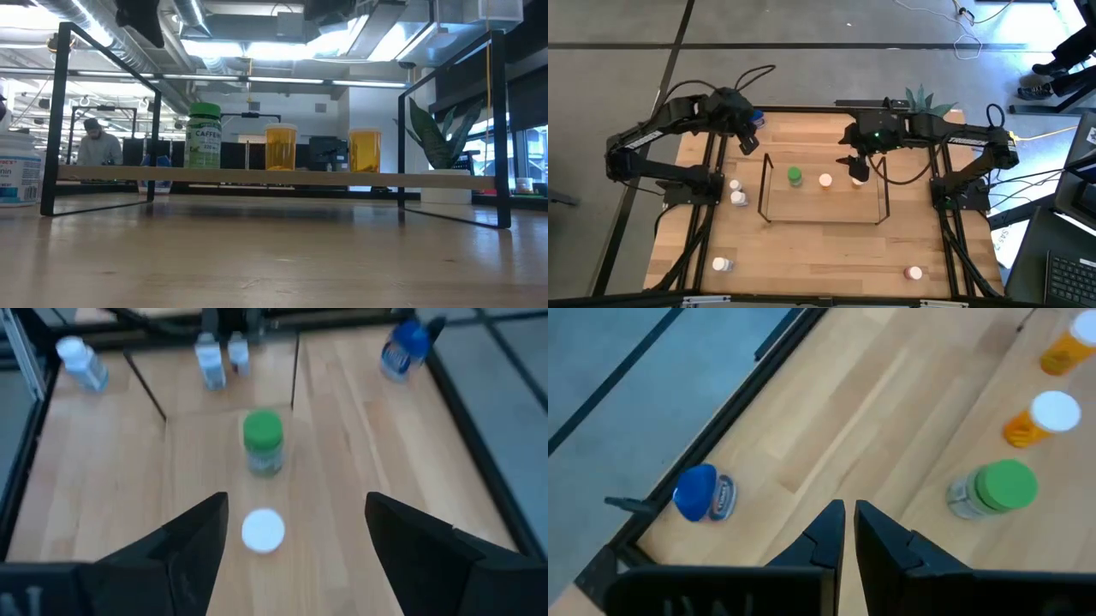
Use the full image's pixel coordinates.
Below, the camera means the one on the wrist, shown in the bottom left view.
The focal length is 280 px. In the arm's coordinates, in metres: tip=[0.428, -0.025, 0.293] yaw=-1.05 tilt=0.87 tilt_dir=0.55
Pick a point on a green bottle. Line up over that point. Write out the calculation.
Green bottle: at (263, 441)
Going straight down, the gripper lands at: (290, 582)
Gap right in the picture ≈ -0.028 m
Gap up in the picture ≈ 0.134 m
Picture right, in the arm's axes = (cos(yaw), sin(yaw)) = (cos(-1.05), sin(-1.05)) = (0.498, -0.867)
Picture up, in the arm's axes = (-sin(yaw), cos(yaw)) = (0.867, 0.498)
Move = gap right × picture right + gap up × picture up = -0.028 × (0.498, -0.867) + 0.134 × (0.867, 0.498) = (0.102, 0.091) m
Target = tip + move = (0.428, -0.025) + (0.102, 0.091) = (0.530, 0.066) m
Distance to move = √(0.102² + 0.091²) = 0.137 m
Lined up before the move (within 0.02 m)? 0.137 ≥ 0.02, so no
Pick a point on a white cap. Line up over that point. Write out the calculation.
White cap: at (263, 531)
Going straight down, the gripper lands at: (290, 582)
Gap right in the picture ≈ -0.029 m
Gap up in the picture ≈ 0.042 m
Picture right, in the arm's axes = (cos(yaw), sin(yaw)) = (cos(-1.05), sin(-1.05)) = (0.498, -0.867)
Picture up, in the arm's axes = (-sin(yaw), cos(yaw)) = (0.867, 0.498)
Move = gap right × picture right + gap up × picture up = -0.029 × (0.498, -0.867) + 0.042 × (0.867, 0.498) = (0.022, 0.046) m
Target = tip + move = (0.428, -0.025) + (0.022, 0.046) = (0.450, 0.021) m
Distance to move = √(0.022² + 0.046²) = 0.051 m
Lined up before the move (within 0.02 m)? 0.051 ≥ 0.02, so no
